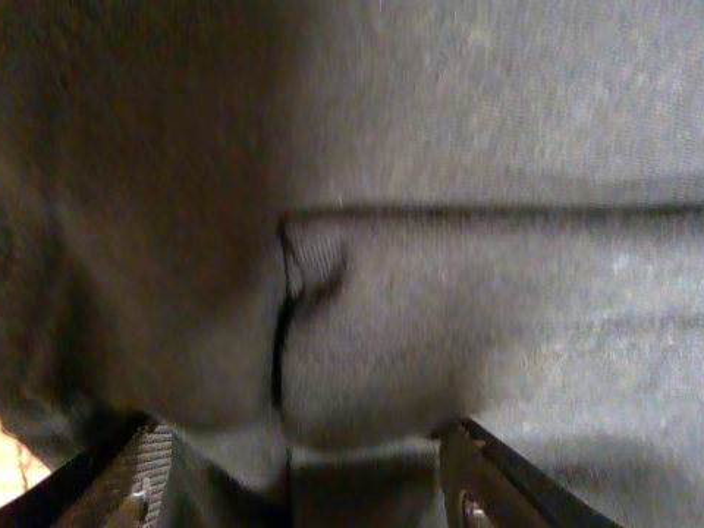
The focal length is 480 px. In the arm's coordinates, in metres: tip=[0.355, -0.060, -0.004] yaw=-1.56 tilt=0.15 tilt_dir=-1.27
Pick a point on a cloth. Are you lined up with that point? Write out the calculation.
Cloth: pixel (508, 153)
Going straight down, the gripper lands at: (305, 434)
Error right in the picture ≈ 0.035 m
Error up in the picture ≈ 0.055 m
Picture right, in the arm's axes = (cos(yaw), sin(yaw)) = (cos(-1.56), sin(-1.56)) = (0.011, -1.000)
Picture up, in the arm's axes = (-sin(yaw), cos(yaw)) = (1.000, 0.011)
Move = error right × picture right + error up × picture up = 0.035 × (0.011, -1.000) + 0.055 × (1.000, 0.011) = (0.055, -0.034) m
New position = tip + move = (0.355, -0.060) + (0.055, -0.034) = (0.410, -0.094) m
Length of the move = √(0.055² + (-0.034)²) = 0.065 m
Lined up (within 0.02 m)? 0.065 ≥ 0.02, so no
